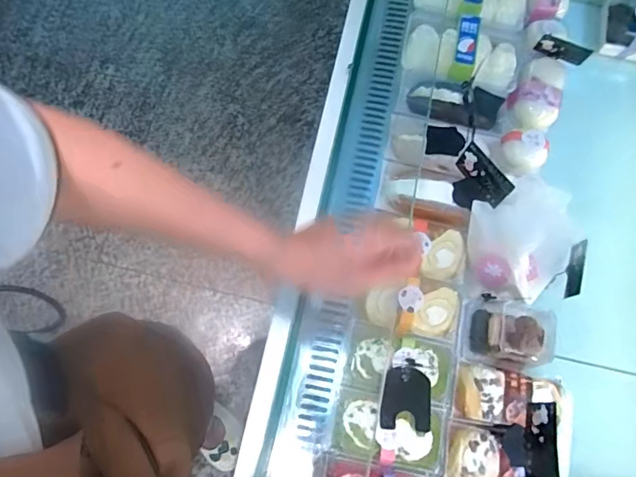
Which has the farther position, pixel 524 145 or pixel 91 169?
pixel 524 145

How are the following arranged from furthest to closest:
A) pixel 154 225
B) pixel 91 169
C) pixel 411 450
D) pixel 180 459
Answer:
1. pixel 411 450
2. pixel 180 459
3. pixel 154 225
4. pixel 91 169

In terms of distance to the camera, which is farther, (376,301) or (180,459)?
(376,301)

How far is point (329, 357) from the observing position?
2.262 ft

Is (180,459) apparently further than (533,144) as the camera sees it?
No

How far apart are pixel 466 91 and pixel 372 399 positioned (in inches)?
20.14

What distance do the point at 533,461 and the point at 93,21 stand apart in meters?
1.83

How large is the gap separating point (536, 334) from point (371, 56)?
1.926ft

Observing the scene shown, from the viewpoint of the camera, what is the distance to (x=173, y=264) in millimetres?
1385

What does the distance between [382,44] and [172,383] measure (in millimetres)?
729

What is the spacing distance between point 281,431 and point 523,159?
0.59 m

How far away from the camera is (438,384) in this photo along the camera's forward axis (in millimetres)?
672

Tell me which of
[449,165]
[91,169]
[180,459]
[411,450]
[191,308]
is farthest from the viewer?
[191,308]

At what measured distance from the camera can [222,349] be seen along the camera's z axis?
4.330 feet

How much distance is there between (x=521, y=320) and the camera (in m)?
0.65

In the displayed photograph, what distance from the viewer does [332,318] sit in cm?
70.3

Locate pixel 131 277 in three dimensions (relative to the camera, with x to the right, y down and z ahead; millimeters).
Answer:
(-550, 116, 1364)

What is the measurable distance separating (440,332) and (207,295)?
83.5 cm

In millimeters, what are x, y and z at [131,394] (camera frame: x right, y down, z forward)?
(-182, 152, 452)

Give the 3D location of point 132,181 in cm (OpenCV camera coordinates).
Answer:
(-13.2, -4.0, 32.9)

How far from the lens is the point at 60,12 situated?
5.391 ft

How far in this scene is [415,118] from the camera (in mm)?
788

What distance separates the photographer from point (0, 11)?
1.65 meters
